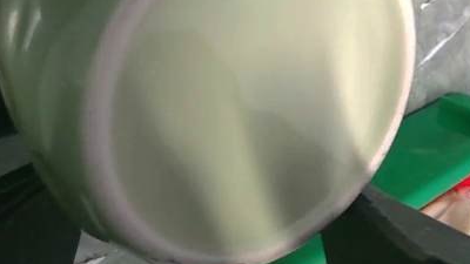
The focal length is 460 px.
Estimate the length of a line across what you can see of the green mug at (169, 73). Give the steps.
Real span ≈ 8.2 cm
Endpoints: (8, 109), (413, 21)
Span in the image = √((413 − 8)² + (109 − 21)²) = 414 px
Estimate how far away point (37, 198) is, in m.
0.108
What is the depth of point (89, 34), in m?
0.069
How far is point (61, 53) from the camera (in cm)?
7.2
